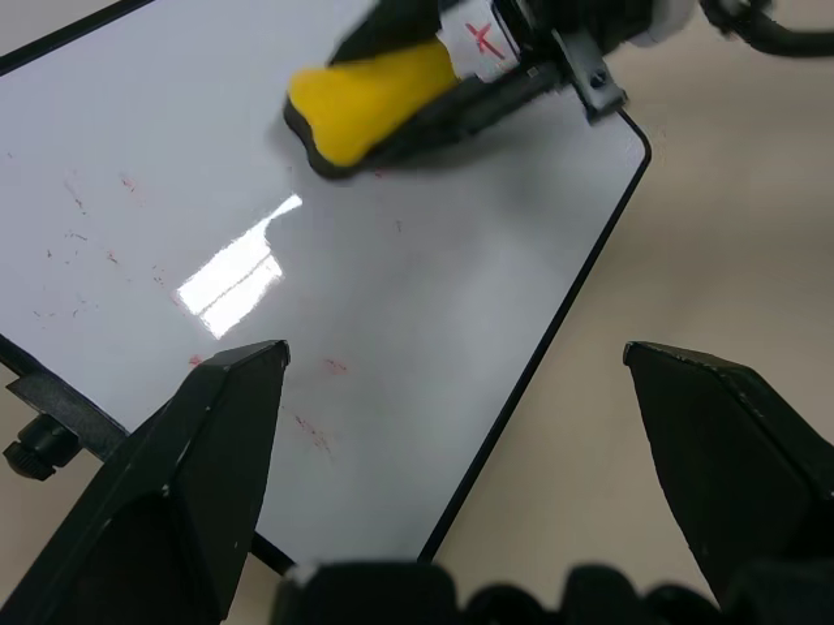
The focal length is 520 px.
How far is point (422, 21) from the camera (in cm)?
17.8
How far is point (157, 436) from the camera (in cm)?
6.4
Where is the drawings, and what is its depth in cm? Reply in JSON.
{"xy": [319, 431], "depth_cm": 15.6}
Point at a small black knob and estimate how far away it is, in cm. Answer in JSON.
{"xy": [41, 449], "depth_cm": 11.4}
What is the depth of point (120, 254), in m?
0.145
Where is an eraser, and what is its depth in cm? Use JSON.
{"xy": [373, 104], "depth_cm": 17.9}
